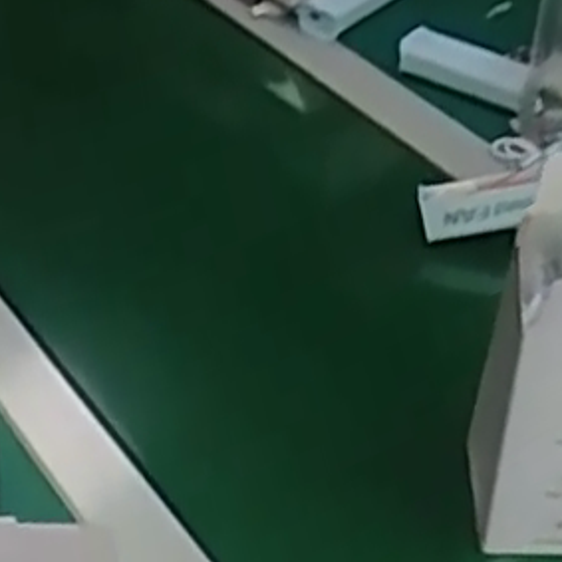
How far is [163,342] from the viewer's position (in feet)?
4.554

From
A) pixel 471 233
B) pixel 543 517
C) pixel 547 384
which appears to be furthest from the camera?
pixel 471 233

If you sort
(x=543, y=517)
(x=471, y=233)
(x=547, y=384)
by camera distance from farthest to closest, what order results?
(x=471, y=233)
(x=543, y=517)
(x=547, y=384)

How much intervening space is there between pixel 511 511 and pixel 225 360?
0.836 metres

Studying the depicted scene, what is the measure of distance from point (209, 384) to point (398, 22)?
1.835 feet

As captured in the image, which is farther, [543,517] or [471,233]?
[471,233]

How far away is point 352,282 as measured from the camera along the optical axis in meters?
1.324

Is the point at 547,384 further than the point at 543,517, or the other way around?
the point at 543,517

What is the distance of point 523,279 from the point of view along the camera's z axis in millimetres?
532

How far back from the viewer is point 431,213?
77.1cm

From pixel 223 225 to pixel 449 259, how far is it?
1.809ft

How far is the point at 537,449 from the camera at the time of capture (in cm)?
55.1

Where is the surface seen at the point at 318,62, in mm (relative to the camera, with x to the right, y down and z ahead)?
(32, -186, 1015)

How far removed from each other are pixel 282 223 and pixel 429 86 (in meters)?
0.395

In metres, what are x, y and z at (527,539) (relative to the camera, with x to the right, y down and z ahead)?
(0.121, 0.127, 0.597)

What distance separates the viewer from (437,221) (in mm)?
768

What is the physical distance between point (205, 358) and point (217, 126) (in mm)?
320

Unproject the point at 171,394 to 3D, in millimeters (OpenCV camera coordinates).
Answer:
(-130, 135, 1419)

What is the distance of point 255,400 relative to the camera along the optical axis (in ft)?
4.662

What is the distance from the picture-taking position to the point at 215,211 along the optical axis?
50.95 inches

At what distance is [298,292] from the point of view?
4.455 feet

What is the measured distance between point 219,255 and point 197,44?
28.5 cm
